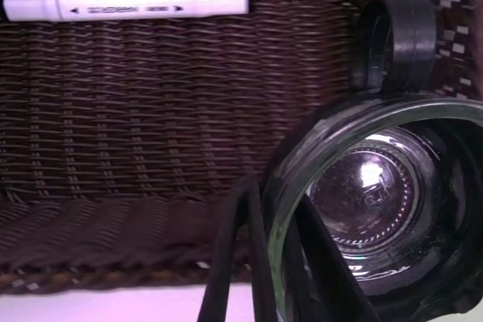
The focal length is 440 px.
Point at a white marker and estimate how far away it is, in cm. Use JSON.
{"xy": [125, 5], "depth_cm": 27.0}
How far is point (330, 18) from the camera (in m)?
0.284
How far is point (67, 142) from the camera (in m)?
0.276
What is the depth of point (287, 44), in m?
0.282
